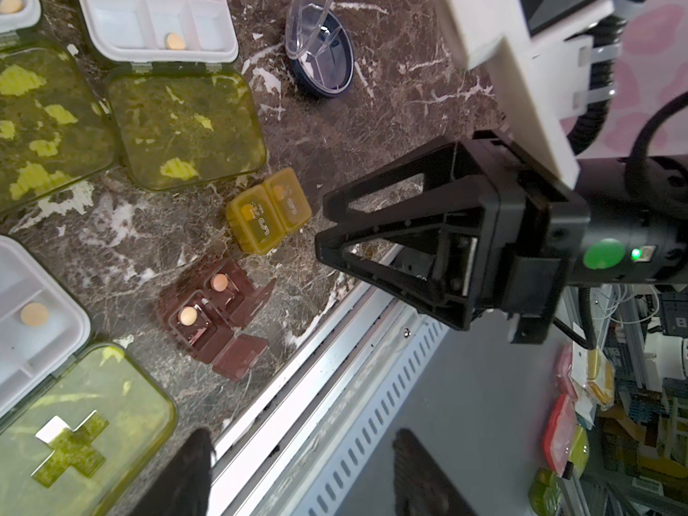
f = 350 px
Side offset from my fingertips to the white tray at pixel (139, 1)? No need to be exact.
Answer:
0.09m to the left.
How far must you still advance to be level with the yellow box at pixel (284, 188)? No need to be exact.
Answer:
About 0.18m.
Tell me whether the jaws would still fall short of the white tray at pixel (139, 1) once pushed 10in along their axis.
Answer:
No.
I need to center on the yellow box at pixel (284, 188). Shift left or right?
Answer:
Left.
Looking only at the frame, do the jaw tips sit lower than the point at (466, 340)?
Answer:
Yes.
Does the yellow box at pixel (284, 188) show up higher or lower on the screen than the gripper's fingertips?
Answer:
Higher.
